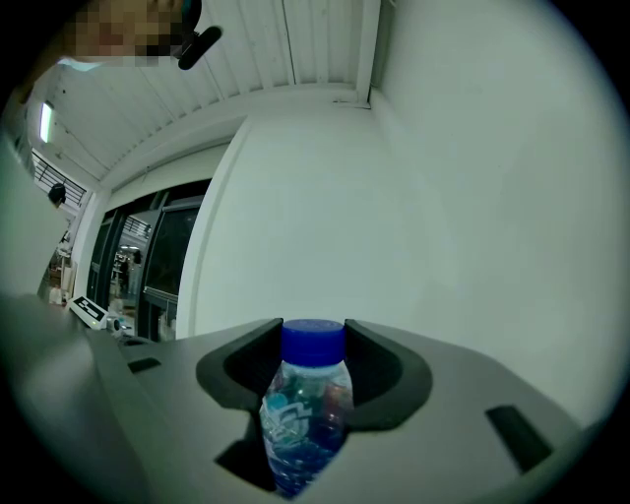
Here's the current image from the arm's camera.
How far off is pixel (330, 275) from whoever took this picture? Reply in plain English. About 53.9 cm from the camera.
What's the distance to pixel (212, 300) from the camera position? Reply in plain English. Close to 54.2 cm.
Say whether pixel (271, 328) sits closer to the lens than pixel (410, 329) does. yes
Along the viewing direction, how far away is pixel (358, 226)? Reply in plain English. I'd say 58.6 cm.
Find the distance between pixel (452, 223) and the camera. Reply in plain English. The camera is 35.7 cm from pixel (452, 223).
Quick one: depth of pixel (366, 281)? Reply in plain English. About 52.2 cm from the camera.
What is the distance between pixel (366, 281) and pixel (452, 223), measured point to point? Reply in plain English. Best guess: 34.5 cm.
